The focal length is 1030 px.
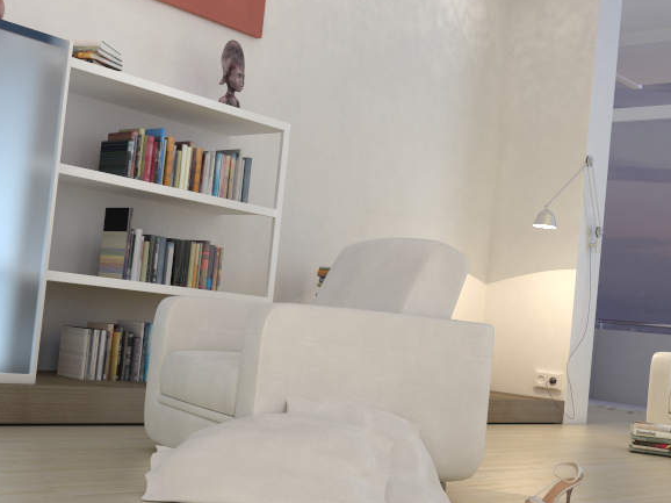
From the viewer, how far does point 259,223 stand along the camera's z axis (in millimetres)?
5965

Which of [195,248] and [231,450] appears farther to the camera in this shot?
[195,248]

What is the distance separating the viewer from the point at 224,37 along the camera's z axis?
5708mm

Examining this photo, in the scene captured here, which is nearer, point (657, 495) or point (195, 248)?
point (657, 495)

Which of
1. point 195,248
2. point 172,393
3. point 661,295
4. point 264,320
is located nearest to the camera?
point 264,320

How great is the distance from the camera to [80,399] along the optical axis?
4155 mm

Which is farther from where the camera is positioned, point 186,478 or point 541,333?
point 541,333

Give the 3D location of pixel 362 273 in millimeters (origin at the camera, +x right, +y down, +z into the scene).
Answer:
(96, 80, 3748)

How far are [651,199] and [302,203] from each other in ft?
28.8

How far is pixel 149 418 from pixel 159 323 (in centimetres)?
35

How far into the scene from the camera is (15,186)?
154 inches

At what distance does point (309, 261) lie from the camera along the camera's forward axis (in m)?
6.31

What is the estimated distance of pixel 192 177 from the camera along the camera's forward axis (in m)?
5.05

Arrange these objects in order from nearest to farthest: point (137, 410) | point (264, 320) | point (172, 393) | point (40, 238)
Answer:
1. point (264, 320)
2. point (172, 393)
3. point (40, 238)
4. point (137, 410)

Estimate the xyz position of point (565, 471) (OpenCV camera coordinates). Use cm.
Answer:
(99, 95, 454)

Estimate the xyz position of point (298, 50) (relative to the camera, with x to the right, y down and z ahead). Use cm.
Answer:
(-22, -120, 619)

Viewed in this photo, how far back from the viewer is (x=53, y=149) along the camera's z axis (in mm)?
4059

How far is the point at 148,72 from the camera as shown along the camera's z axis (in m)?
5.29

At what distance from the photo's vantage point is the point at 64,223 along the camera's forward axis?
491 centimetres

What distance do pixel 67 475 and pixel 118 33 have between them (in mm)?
2813

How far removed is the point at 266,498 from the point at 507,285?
17.3 feet

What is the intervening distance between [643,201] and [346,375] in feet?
37.7

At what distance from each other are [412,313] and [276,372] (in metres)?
0.62
